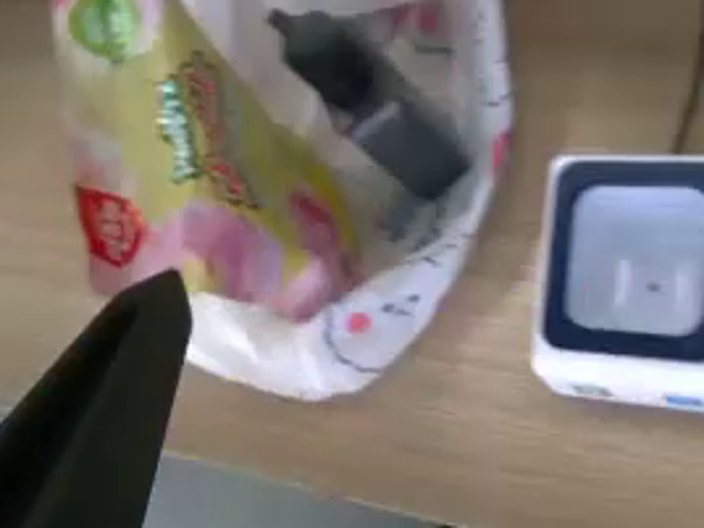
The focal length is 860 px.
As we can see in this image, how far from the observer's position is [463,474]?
1.387ft

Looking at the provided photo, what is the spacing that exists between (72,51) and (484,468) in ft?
0.948

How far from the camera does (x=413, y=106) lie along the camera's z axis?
44.8 cm

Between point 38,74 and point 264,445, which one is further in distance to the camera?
point 38,74

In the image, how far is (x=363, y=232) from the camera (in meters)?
0.502

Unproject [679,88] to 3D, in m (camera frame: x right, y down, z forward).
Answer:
(0.166, -0.089, 0.427)

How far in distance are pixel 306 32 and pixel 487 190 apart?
12.2 cm

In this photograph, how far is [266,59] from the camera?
566 mm

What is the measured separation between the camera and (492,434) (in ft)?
1.384

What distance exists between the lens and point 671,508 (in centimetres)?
37.1

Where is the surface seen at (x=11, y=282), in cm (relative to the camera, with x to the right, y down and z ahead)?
(-23.0, 1.4, 62.0)

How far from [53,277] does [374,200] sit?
23.4 centimetres

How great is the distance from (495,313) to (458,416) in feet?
0.184

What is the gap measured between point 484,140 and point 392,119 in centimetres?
5.9

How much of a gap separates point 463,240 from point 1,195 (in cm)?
36.5

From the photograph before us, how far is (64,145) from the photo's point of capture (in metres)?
0.632

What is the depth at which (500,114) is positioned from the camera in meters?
0.470

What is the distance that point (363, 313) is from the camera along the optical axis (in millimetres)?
457

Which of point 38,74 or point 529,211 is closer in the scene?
point 529,211

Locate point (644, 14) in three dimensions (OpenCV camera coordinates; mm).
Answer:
(154, -131, 448)
